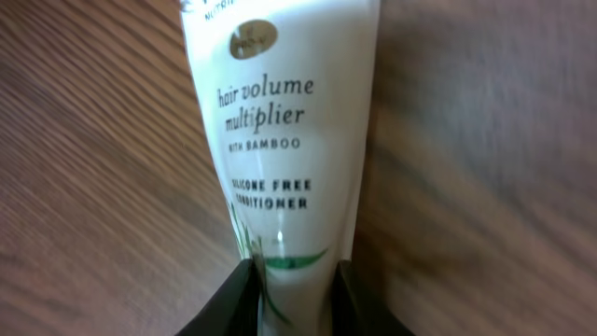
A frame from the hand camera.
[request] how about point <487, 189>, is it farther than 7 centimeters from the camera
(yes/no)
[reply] yes
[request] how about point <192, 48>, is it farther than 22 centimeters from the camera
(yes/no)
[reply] no
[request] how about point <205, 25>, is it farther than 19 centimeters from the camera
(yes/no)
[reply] no
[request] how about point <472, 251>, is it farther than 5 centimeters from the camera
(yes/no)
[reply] yes
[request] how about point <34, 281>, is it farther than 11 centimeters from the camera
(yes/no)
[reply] yes
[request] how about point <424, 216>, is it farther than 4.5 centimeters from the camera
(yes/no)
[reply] yes
